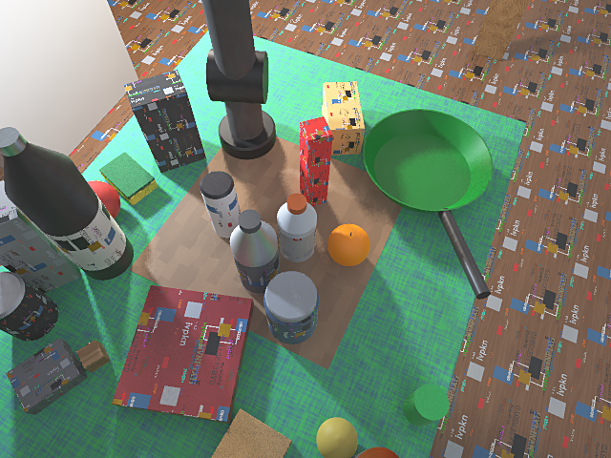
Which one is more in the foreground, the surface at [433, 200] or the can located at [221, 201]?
the can located at [221, 201]
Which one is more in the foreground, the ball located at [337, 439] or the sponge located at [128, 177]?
the ball
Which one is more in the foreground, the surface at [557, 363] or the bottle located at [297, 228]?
the bottle located at [297, 228]
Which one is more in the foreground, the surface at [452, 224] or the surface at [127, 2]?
the surface at [452, 224]
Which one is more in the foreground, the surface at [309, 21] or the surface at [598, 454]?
the surface at [598, 454]
